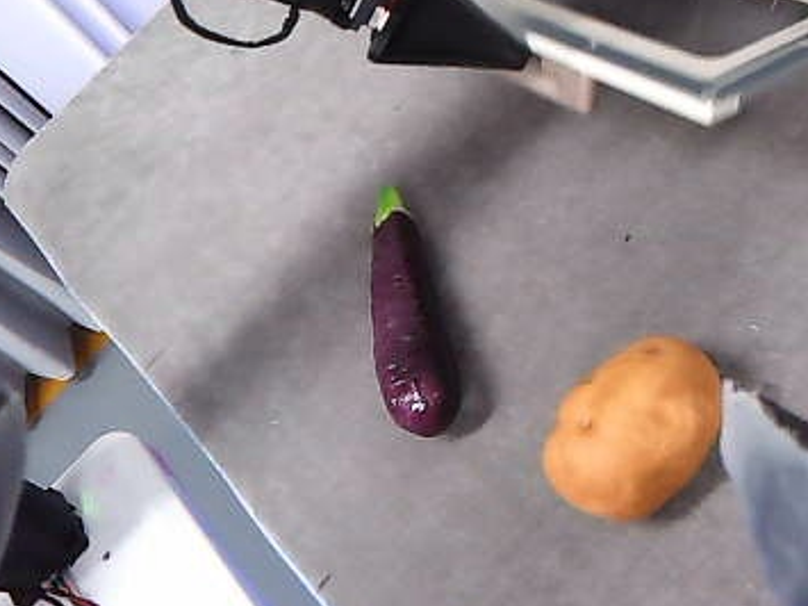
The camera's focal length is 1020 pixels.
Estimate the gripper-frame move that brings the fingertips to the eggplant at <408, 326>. Right by 1.0 cm, down by 18.7 cm, forward by 38.9 cm.
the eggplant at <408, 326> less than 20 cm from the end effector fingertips No.
